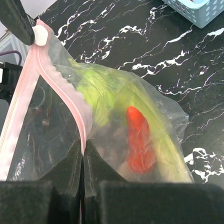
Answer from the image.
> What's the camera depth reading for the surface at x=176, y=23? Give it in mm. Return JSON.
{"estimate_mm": 480}
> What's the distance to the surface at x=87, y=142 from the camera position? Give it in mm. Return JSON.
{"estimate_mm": 130}
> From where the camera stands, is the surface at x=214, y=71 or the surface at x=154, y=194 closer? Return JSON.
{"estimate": "surface at x=154, y=194"}
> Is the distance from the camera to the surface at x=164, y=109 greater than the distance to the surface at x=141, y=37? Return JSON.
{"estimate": false}
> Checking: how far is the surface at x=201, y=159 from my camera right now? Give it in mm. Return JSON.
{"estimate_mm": 397}
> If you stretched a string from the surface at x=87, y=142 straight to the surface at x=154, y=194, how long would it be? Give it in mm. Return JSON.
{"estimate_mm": 99}
